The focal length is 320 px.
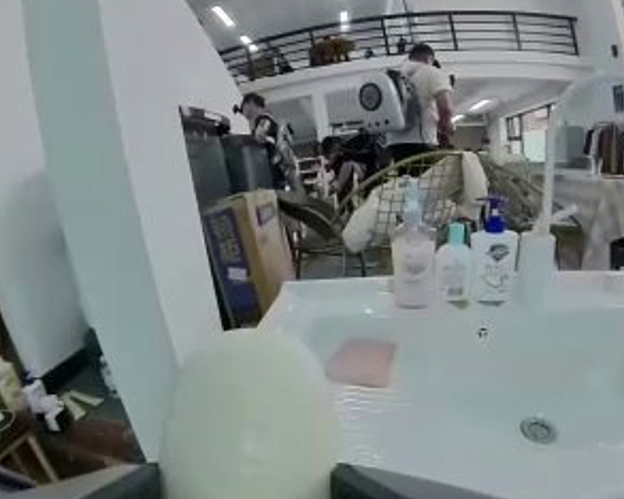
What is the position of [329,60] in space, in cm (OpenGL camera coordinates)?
(39.0, 337.7, -565.5)

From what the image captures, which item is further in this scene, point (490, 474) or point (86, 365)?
point (86, 365)

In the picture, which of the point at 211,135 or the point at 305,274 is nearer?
the point at 211,135

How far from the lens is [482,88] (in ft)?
17.64

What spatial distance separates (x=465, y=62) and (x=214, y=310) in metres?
6.17

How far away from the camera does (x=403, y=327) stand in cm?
53.5

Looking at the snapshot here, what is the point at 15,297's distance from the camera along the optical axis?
101.8cm

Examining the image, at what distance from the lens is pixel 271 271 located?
3.895 feet

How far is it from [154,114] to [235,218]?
45.8 centimetres

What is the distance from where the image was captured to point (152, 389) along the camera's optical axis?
0.64 meters

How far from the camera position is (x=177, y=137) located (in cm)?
72.6

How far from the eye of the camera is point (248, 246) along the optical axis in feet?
3.47

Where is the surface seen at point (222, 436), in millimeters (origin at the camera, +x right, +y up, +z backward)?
(-24, -53, -79)

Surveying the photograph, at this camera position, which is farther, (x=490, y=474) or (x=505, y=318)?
(x=505, y=318)

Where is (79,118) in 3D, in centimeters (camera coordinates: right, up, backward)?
(-43.1, 27.6, -52.1)

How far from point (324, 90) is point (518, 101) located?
3.39 m

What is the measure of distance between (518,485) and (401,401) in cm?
20.1

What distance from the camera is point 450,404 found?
0.43m

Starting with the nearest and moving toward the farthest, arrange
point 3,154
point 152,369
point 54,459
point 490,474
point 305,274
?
1. point 490,474
2. point 152,369
3. point 54,459
4. point 3,154
5. point 305,274

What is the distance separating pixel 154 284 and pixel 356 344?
39.6 centimetres

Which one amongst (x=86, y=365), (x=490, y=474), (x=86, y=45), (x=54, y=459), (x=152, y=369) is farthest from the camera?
(x=86, y=365)

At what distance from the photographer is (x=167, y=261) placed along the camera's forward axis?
2.054ft

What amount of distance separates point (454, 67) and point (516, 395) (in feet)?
20.06
